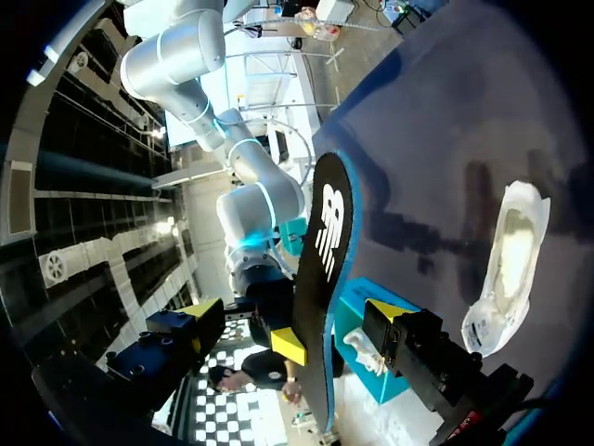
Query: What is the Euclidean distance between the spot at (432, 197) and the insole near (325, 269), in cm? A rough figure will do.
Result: I get 36 cm.
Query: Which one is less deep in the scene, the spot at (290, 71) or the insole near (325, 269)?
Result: The insole near (325, 269) is closer to the camera.
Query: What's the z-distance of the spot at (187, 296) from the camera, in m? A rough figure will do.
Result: Somewhere near 7.27 m.
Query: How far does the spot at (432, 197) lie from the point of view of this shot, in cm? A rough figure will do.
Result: Close to 34 cm.
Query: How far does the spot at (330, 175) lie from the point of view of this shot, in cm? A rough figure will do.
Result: It's 11 cm away.
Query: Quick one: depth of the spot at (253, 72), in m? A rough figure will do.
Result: 2.43 m or so.
